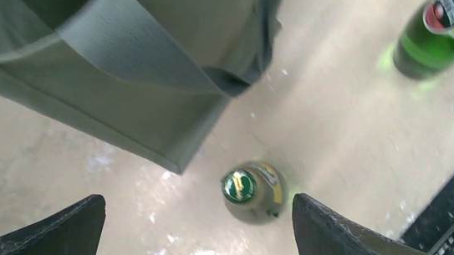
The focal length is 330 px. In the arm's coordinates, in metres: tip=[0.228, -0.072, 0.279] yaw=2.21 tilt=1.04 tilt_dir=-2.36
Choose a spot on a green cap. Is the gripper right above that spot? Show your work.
Green cap: at (238, 182)
Spot straight below the gripper: (232, 205)
Error right in the picture ≈ 0.004 m
Error up in the picture ≈ 0.016 m
Picture right, in the arm's axes = (cos(yaw), sin(yaw)) = (cos(2.21), sin(2.21)) = (-0.597, 0.803)
Picture up, in the arm's axes = (-sin(yaw), cos(yaw)) = (-0.803, -0.597)
Move = error right · picture right + error up · picture up = 0.004 · (-0.597, 0.803) + 0.016 · (-0.803, -0.597) = (-0.015, -0.006) m
New position = tip + move = (0.228, -0.072) + (-0.015, -0.006) = (0.213, -0.078) m
Distance to move = √((-0.015)² + (-0.006)²) = 0.016 m
Lined up (within 0.02 m)? 0.016 < 0.02, so yes
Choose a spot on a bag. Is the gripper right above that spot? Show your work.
Bag: at (138, 64)
Spot straight below the gripper: (232, 205)
Error right in the picture ≈ -0.038 m
Error up in the picture ≈ 0.075 m
Picture right, in the arm's axes = (cos(yaw), sin(yaw)) = (cos(2.21), sin(2.21)) = (-0.597, 0.803)
Picture up, in the arm's axes = (-sin(yaw), cos(yaw)) = (-0.803, -0.597)
Move = error right · picture right + error up · picture up = -0.038 · (-0.597, 0.803) + 0.075 · (-0.803, -0.597) = (-0.038, -0.075) m
New position = tip + move = (0.228, -0.072) + (-0.038, -0.075) = (0.190, -0.147) m
Distance to move = √((-0.038)² + (-0.075)²) = 0.084 m
Lined up (within 0.02 m)? 0.084 ≥ 0.02, so no
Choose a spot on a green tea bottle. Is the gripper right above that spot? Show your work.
Green tea bottle: at (441, 32)
Spot straight below the gripper: (232, 205)
Error right in the picture ≈ 0.184 m
Error up in the picture ≈ 0.159 m
Picture right, in the arm's axes = (cos(yaw), sin(yaw)) = (cos(2.21), sin(2.21)) = (-0.597, 0.803)
Picture up, in the arm's axes = (-sin(yaw), cos(yaw)) = (-0.803, -0.597)
Move = error right · picture right + error up · picture up = 0.184 · (-0.597, 0.803) + 0.159 · (-0.803, -0.597) = (-0.238, 0.053) m
New position = tip + move = (0.228, -0.072) + (-0.238, 0.053) = (-0.010, -0.019) m
Distance to move = √((-0.238)² + 0.053²) = 0.244 m
Lined up (within 0.02 m)? 0.244 ≥ 0.02, so no
